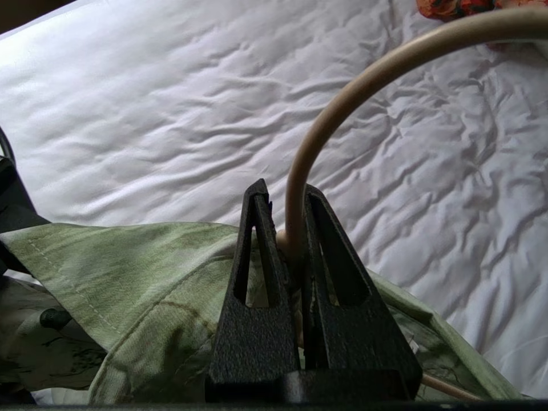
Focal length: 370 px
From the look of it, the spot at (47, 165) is 21.7 inches from the camera.
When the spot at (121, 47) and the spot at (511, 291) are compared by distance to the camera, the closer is the spot at (511, 291).
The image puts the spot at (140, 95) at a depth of 24.3 inches.
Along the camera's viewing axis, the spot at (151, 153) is 22.9 inches out.
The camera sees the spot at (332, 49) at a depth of 27.7 inches.
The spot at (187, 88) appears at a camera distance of 25.0 inches.
